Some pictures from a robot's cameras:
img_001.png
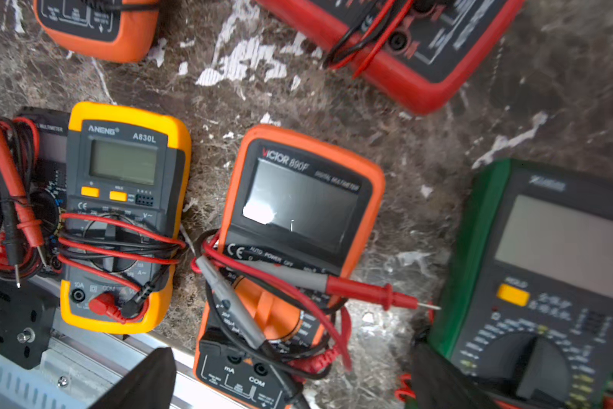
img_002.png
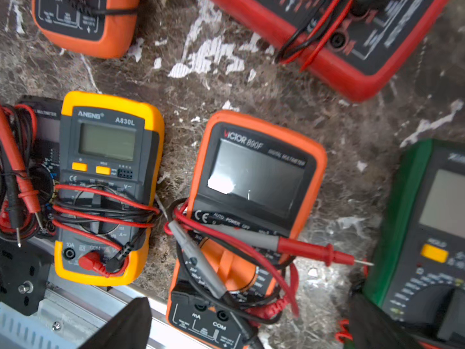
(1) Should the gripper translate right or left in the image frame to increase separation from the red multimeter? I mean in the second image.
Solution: left
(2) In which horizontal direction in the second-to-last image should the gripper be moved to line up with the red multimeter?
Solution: right
